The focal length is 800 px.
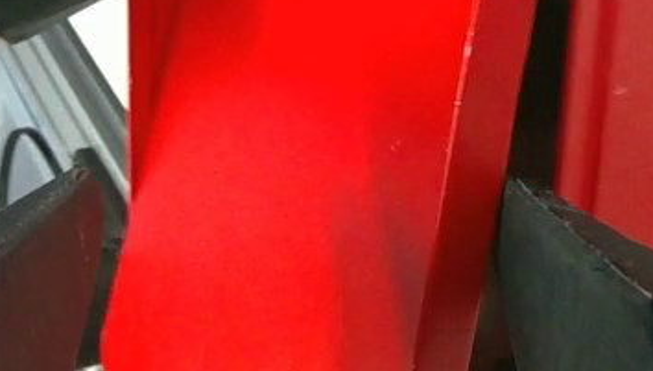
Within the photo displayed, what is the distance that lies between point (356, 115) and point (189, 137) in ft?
0.35

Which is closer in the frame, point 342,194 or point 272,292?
point 342,194

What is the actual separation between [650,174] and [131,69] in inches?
7.91

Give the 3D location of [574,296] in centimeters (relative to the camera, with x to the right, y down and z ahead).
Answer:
(3.3, 1.4, 10.8)

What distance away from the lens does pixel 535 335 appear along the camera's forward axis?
4.95 inches

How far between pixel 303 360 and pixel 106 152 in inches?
13.48

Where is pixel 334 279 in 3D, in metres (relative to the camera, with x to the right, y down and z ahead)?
(0.002, 0.020, 0.180)

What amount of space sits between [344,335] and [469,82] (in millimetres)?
65

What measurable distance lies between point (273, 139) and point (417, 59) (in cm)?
6.7

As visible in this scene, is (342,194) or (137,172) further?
(137,172)

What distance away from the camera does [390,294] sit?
16.0 centimetres

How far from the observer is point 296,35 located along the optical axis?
0.692 ft

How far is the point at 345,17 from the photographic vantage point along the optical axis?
0.614 feet

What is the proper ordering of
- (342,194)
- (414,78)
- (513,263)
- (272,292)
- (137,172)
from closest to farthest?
1. (513,263)
2. (414,78)
3. (342,194)
4. (272,292)
5. (137,172)

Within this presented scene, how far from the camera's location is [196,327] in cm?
24.7

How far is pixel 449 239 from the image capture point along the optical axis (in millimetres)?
143

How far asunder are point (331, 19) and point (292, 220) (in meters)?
0.05

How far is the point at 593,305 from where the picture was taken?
101mm

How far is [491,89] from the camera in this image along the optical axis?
0.14 metres

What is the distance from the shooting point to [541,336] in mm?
123

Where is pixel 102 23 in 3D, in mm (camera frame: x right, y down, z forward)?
(-136, -98, 475)

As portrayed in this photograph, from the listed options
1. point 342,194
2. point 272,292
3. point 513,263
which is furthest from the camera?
point 272,292

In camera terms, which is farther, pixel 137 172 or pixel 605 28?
pixel 137 172
